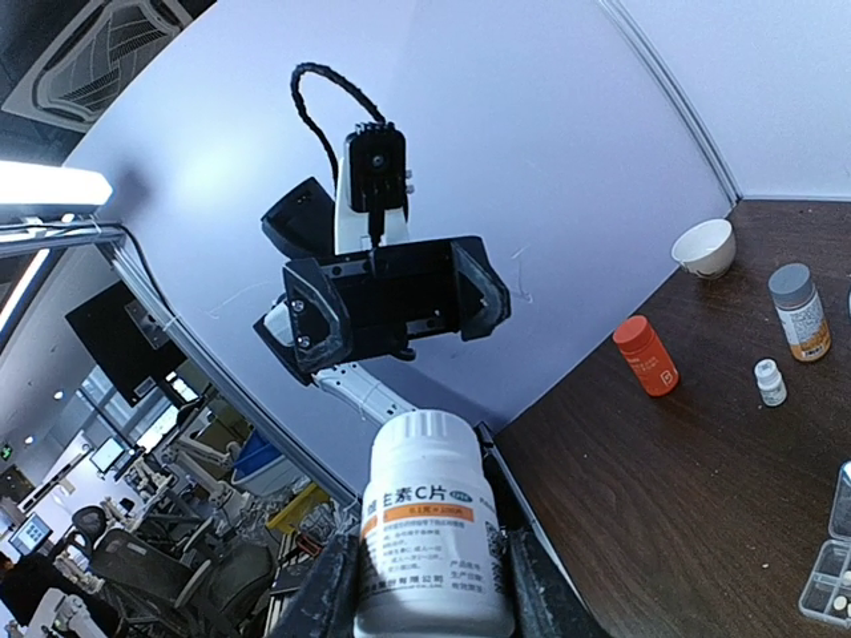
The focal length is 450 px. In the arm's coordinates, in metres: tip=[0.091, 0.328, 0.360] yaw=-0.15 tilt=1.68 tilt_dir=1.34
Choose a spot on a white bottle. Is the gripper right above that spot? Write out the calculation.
White bottle: pixel (428, 532)
Spot straight below the gripper: (439, 557)
Gap right in the image ~ 0.008 m (measured parallel to the ground, though from here the point appears left of the landing spot)
Gap up in the image ~ -0.007 m (measured parallel to the ground, though from here the point appears above the landing spot)
Image right, in the arm's axes = (cos(yaw), sin(yaw)) = (cos(-0.15), sin(-0.15)) = (0.989, -0.149)
Image up, in the arm's axes = (-sin(yaw), cos(yaw)) = (0.149, 0.989)
Move = gap right * image right + gap up * image up = 0.008 * (0.989, -0.149) + (-0.007) * (0.149, 0.989) = (0.007, -0.008) m
New position = tip + move = (0.091, 0.328) + (0.007, -0.008) = (0.098, 0.320) m
Distance to move = sqrt(0.007**2 + (-0.008)**2) = 0.011 m
Lined up (within 0.02 m)? 0.011 < 0.02, so yes
